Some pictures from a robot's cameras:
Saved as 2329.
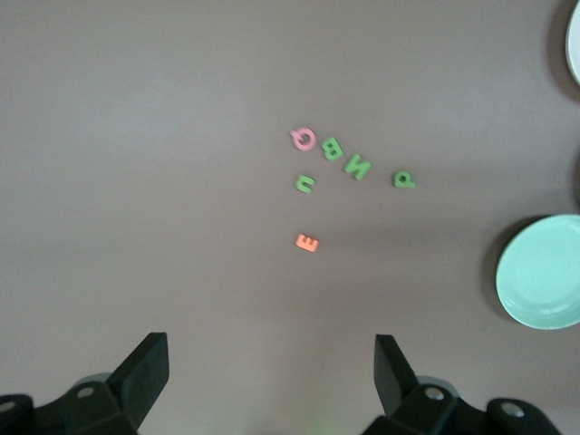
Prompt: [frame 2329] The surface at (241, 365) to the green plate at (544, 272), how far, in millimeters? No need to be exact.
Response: 553 millimeters

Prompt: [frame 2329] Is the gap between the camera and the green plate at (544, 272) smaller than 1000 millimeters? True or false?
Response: true

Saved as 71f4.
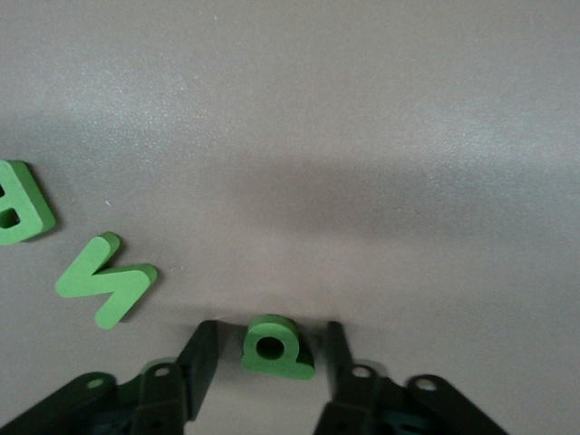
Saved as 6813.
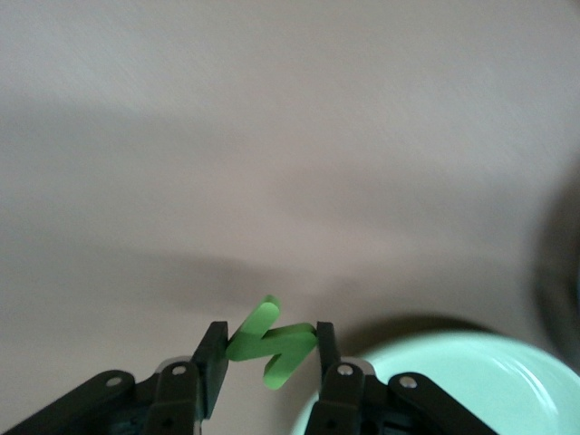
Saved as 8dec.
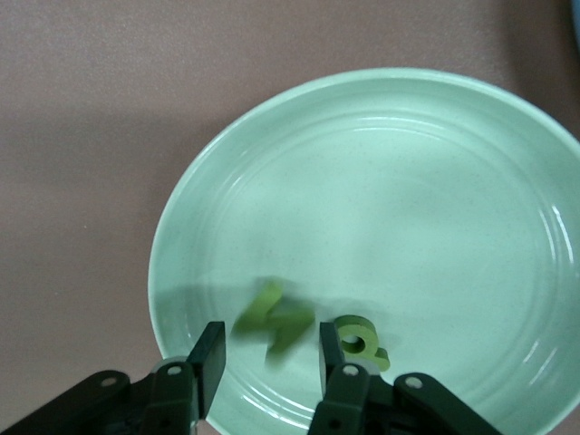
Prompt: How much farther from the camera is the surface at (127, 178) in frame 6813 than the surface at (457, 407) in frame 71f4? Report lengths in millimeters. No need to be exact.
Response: 103 millimeters

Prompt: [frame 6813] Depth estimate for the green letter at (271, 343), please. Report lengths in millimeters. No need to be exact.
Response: 150 millimeters

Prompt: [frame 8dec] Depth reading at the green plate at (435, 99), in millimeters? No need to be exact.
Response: 128 millimeters

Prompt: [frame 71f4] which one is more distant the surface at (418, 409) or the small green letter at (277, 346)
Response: the small green letter at (277, 346)

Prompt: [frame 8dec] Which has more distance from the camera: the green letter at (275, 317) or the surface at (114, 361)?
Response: the surface at (114, 361)

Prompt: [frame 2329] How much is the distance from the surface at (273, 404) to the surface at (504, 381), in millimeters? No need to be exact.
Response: 433 millimeters

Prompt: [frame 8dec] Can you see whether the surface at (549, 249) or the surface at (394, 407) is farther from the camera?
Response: the surface at (549, 249)

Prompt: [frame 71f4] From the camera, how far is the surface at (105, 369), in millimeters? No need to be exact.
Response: 160 millimeters

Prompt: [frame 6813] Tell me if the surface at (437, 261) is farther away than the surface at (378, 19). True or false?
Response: true

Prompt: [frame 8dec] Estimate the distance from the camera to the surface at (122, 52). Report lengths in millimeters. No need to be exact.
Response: 150 millimeters

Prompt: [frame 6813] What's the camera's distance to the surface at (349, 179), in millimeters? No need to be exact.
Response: 200 millimeters

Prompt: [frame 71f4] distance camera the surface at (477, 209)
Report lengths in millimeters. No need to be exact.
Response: 145 millimeters

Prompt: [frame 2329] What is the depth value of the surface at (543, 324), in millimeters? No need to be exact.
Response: 597 millimeters

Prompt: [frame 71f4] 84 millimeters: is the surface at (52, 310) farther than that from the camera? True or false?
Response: true

